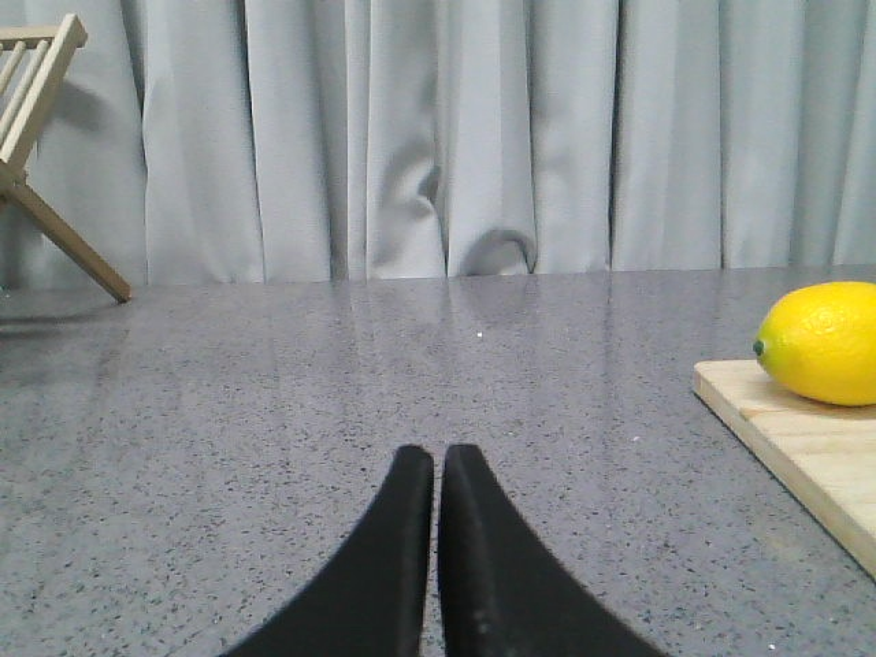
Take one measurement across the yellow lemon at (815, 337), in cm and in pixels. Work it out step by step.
Actual size ≈ 5.9 cm
Endpoints: (815, 285), (815, 398)
Apparent size = 398 - 285 = 113 px
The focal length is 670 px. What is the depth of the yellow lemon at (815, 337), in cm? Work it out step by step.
Distance = focal length · actual size / apparent size = 670 · 5.9 / 113 = 35.0 cm
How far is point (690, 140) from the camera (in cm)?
69.5
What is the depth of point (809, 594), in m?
0.249
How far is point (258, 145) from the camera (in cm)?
69.9
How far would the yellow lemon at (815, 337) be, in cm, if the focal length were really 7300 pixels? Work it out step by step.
Distance = focal length · actual size / apparent size = 7300 · 5.9 / 113 = 381.2 cm
